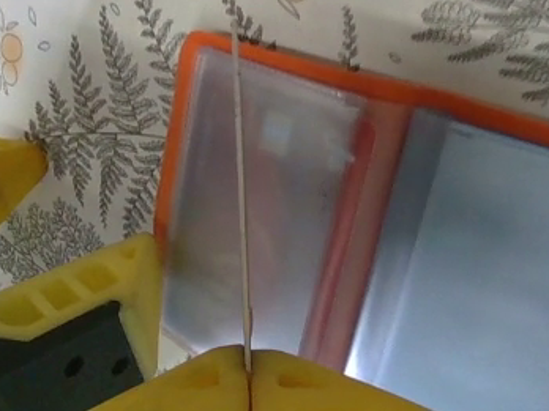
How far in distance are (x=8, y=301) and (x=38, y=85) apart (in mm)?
101

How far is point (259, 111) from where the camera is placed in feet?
0.575

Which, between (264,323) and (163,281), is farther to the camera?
(163,281)

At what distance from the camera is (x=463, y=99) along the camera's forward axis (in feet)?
0.480

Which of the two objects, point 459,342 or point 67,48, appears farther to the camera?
point 67,48

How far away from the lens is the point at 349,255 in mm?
170

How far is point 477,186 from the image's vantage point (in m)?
0.150

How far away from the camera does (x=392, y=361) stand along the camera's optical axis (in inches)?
6.78

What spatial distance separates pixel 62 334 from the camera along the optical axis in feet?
0.487

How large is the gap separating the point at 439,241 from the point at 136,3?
118 millimetres

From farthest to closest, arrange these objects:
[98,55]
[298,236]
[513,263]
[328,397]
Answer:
[98,55], [298,236], [513,263], [328,397]

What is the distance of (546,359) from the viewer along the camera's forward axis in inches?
5.95

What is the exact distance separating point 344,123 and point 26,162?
5.03 inches

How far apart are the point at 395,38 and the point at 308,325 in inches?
3.28

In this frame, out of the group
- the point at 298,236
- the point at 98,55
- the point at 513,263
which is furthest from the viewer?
the point at 98,55

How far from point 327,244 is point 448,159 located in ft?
0.136

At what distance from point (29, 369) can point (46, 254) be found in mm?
111

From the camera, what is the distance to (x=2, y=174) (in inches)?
8.67

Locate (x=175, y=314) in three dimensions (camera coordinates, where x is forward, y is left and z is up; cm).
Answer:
(21.3, 3.4, -3.7)

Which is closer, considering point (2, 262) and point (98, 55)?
point (98, 55)

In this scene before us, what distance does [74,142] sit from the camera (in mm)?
221

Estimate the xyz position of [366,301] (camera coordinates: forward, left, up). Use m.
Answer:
(0.172, -0.025, -0.026)

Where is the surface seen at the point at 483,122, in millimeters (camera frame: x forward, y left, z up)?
(145, -49, 20)
